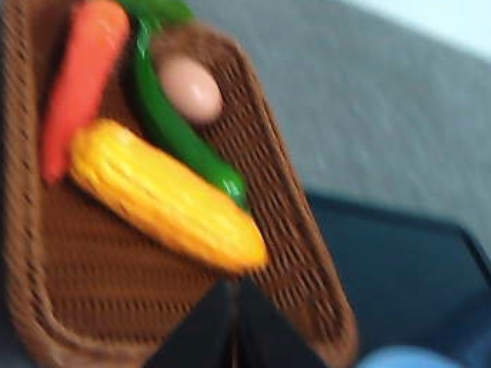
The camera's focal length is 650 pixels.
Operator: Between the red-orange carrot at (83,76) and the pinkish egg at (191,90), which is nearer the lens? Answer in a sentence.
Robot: Pretty sure it's the red-orange carrot.
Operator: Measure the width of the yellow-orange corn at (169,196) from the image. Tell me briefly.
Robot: About 4.6 cm, judging by the image.
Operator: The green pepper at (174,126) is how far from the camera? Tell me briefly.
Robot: About 45.7 cm from the camera.
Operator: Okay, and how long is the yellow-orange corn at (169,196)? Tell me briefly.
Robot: 14.1 cm.
